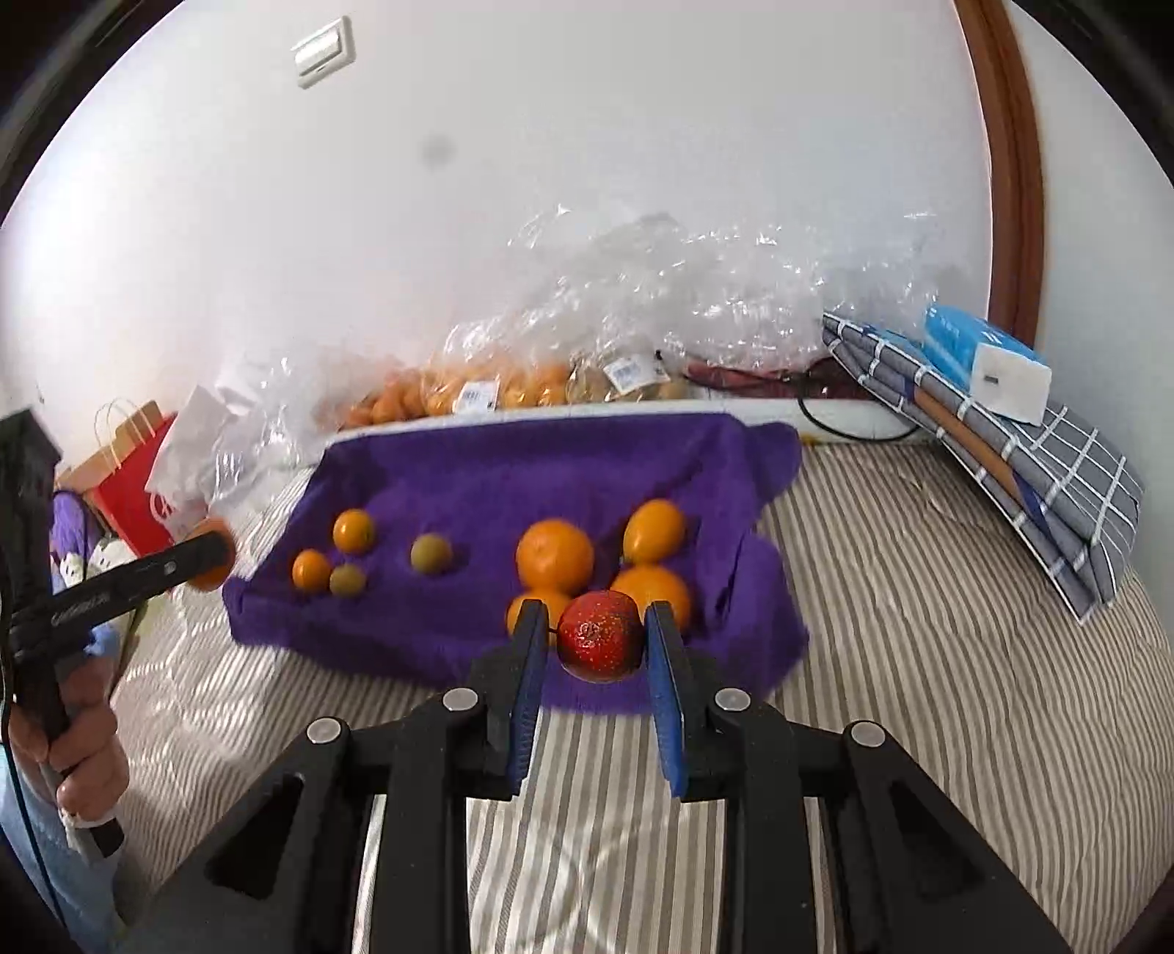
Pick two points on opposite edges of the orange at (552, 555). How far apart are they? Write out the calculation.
Real size ≈ 4.2 cm
Opposite edges: (517, 549), (593, 562)
Apparent size = √((593 − 517)² + (562 − 549)²) = 77 px
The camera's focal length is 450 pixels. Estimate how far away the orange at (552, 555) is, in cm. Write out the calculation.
Depth = focal length × real size ÷ apparent size = 450 × 4.2 ÷ 77 = 24.5 cm
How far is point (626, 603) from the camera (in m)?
0.117
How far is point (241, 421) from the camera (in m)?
0.367
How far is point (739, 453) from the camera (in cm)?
28.0
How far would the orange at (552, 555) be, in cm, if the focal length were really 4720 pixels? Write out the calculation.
Depth = focal length × real size ÷ apparent size = 4720 × 4.2 ÷ 77 = 257.5 cm
